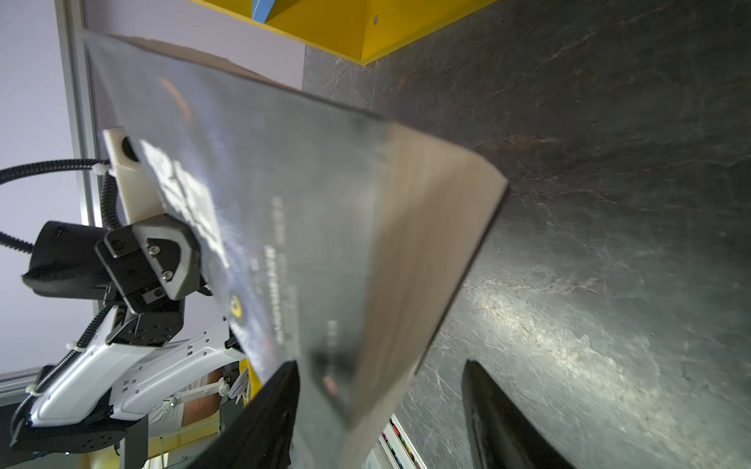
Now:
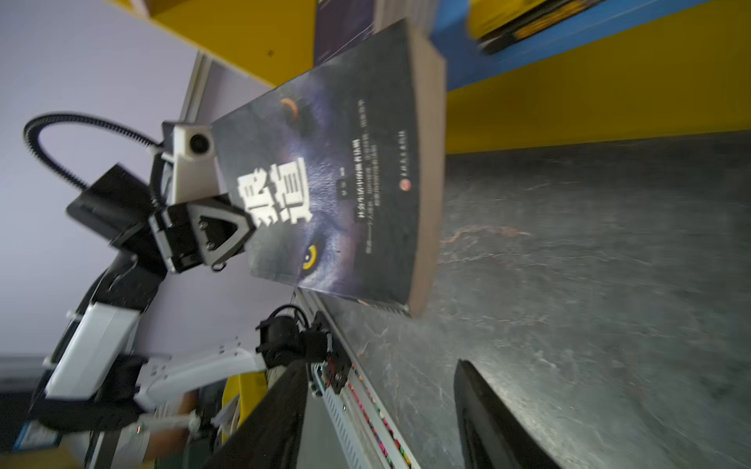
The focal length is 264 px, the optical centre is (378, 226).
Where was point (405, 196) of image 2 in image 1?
moved
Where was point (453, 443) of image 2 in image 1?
[460, 445]
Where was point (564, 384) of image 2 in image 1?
[632, 393]
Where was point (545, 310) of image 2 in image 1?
[592, 269]
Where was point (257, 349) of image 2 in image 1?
[226, 344]
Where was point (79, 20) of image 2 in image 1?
out of view
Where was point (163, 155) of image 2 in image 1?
moved
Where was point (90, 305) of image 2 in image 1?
moved
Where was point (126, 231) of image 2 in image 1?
moved
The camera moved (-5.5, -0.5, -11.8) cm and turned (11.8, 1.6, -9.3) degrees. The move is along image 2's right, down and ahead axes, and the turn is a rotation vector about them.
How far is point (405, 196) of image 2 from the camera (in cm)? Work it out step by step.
Same point in image 1: it moved, so can't triangulate
Estimated depth ≈ 14.6 cm
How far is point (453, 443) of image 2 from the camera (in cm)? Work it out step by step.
Same point in image 1: (460, 445)
Lens distortion: small, but non-square pixels can throw off triangulation
Estimated depth ≈ 30.6 cm
